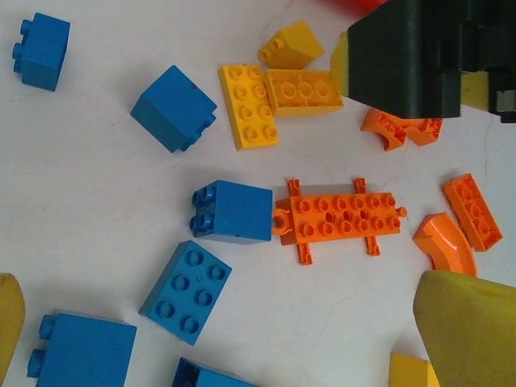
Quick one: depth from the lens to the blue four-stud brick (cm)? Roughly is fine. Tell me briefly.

22 cm from the camera.

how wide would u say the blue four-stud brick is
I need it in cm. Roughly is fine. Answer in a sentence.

That'd be about 3 cm.

